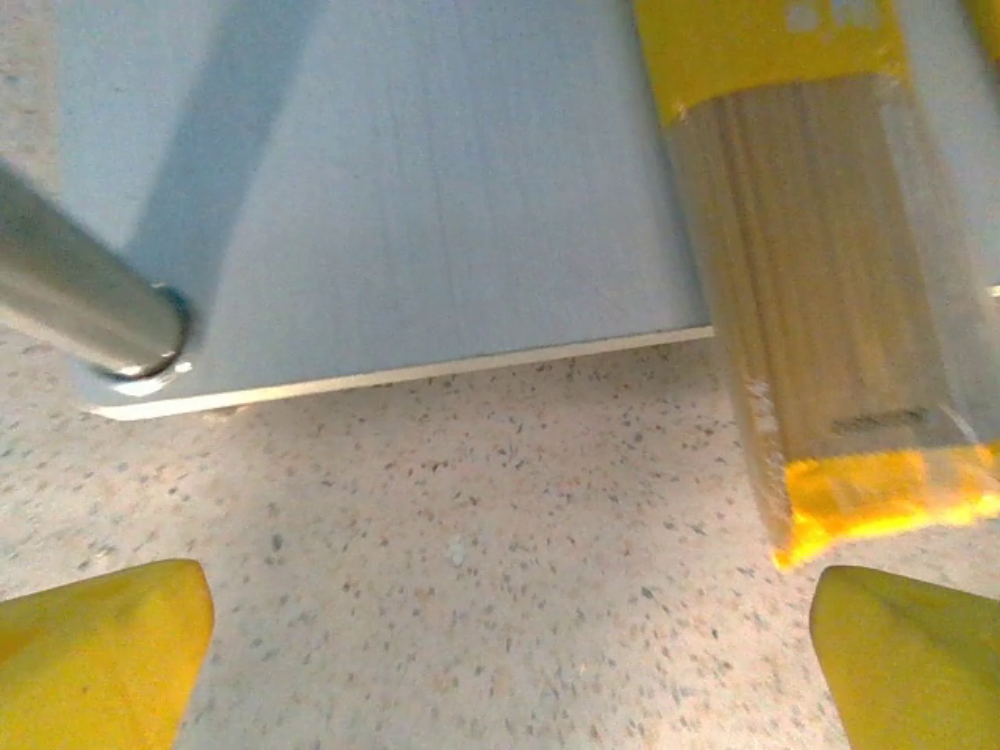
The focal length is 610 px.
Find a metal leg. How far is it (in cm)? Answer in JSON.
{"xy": [78, 297], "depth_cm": 12.1}
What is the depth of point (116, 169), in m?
0.173
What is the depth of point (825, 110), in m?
0.172
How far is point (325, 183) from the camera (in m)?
0.179
